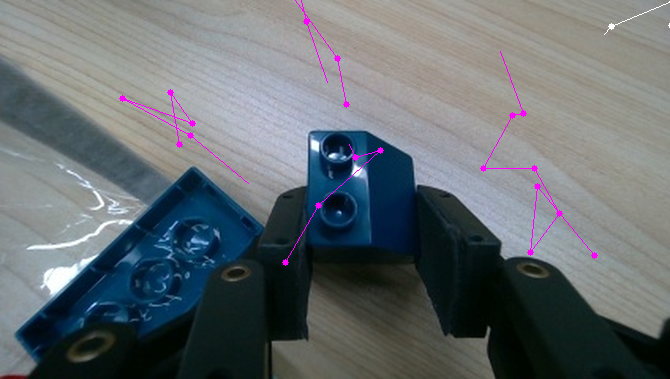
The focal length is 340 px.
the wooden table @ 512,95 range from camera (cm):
12.9
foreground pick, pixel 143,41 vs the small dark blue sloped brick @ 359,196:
small dark blue sloped brick @ 359,196
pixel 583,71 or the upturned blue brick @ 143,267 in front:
upturned blue brick @ 143,267
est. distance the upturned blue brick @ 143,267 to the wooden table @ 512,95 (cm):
14.0
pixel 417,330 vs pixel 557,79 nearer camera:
pixel 417,330
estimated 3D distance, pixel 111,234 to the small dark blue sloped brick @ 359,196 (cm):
8.9
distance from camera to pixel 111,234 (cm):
11.3
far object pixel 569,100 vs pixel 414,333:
pixel 569,100
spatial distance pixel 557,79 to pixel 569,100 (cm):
1.0
